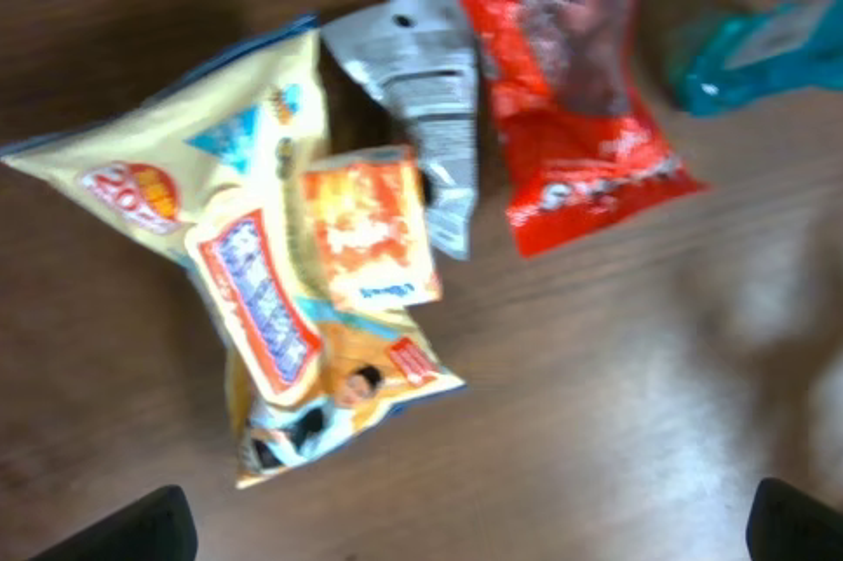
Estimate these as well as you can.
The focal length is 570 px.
Input: If this picture were rotated 180 degrees, would the mouthwash bottle @ (835, 44) end up to the right or left of the small orange packet @ (363, 192)?
Output: left
Input: Suppose I mirror this picture across its horizontal axis. Would the mouthwash bottle @ (835, 44) then appear on the right or left?
Output: right
